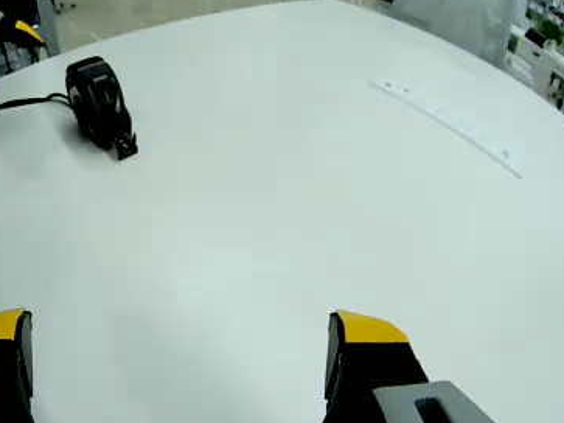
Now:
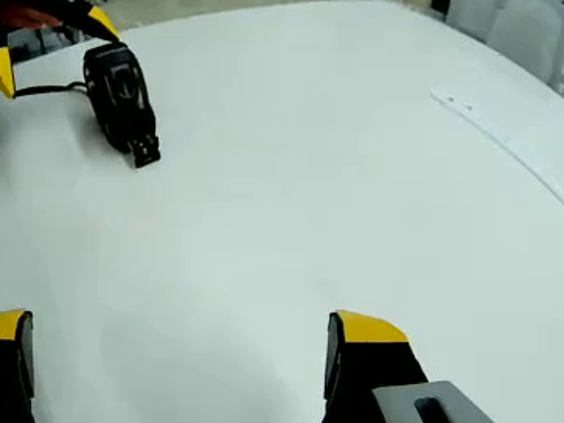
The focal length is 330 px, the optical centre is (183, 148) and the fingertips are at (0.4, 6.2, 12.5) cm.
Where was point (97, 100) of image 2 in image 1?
[80, 108]
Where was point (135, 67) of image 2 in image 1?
[112, 77]
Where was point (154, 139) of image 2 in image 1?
[132, 136]
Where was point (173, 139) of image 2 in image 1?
[148, 138]
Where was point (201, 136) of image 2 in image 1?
[172, 133]
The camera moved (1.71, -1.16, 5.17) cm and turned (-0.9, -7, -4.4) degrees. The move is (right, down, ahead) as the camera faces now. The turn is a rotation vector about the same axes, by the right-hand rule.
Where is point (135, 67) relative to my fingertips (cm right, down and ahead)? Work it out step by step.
Same point in image 1: (112, 77)
Lens distortion: small
Corrected for the turn = (112, 77) rotated by (0.9, 7, 4.4) degrees = (159, 69)
Disparity in x = 159 - 135 = 24 px
Pixels from centre = 159 - 183 = -24 px
Depth = (focal length * move right - pixels from centre * move ahead) / disparity = (330 * 1.71 - (-24) * 5.17) / 24 = (564.3 - (-124.08)) / 24 = 688.38 / 24 = 28.7 cm
Right of the camera ≈ -4.3 cm
Down from the camera ≈ -7.3 cm
Offset = (right, down, depth) - fingertips = (-4.3, -7.3, 28.7) - (0.4, 6.2, 12.5) = (-4.7, -13.5, 16.2) cm
Between the fingers? no
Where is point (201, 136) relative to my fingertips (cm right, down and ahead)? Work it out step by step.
Same point in image 1: (172, 133)
Lens distortion: small
Corrected for the turn = (172, 133) rotated by (0.9, 7, 4.4) degrees = (214, 128)
Disparity in x = 214 - 201 = 13 px
Pixels from centre = 214 - 183 = 31 px
Depth = (focal length * move right - pixels from centre * move ahead) / disparity = (330 * 1.71 - 31 * 5.17) / 13 = (564.3 - 160.27) / 13 = 404.03 / 13 = 31.1 cm
Right of the camera = (x - centre x) * depth / focal length = (201 - 183) * 31.1 / 330 = 1.7 cm
Down from the camera = (y - centre y) * depth / focal length = (136 - 148) * 31.1 / 330 = -1.1 cm
Offset = (right, down, depth) - fingertips = (1.7, -1.1, 31.1) - (0.4, 6.2, 12.5) = (1.3, -7.3, 18.6) cm
Between the fingers? no
